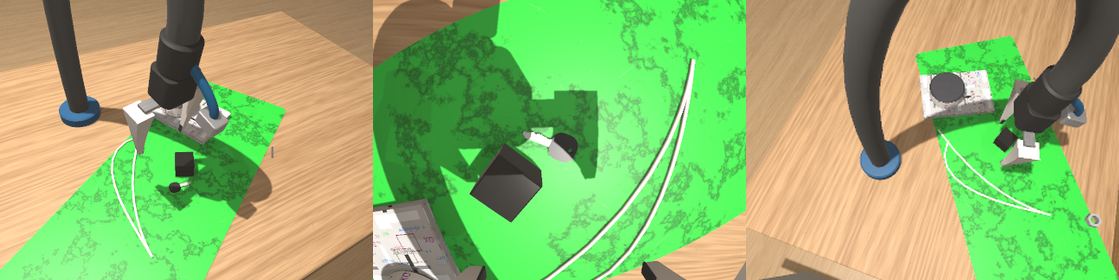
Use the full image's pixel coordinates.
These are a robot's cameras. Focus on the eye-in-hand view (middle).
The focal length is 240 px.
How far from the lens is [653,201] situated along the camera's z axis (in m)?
0.207

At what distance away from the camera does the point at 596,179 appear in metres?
0.196

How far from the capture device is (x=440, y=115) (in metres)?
0.171

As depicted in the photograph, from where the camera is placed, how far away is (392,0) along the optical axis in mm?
146

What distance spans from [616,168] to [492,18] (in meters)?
0.156

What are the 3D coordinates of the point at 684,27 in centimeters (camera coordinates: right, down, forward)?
(11.1, -9.9, 17.7)

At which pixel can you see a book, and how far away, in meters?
[404, 244], 0.178 meters

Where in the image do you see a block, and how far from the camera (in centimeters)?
(507, 183), 15.1 centimeters

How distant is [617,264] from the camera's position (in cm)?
21.4

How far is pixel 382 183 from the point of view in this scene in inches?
6.93

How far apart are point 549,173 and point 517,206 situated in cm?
4.4

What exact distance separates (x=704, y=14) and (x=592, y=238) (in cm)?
23.7

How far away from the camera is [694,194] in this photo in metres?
0.211

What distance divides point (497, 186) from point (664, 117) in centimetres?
14.5

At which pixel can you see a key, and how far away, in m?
[556,145], 0.182 m

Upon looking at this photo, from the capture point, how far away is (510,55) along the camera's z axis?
0.169 meters

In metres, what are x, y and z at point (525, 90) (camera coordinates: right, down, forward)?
(-0.025, -0.037, 0.175)
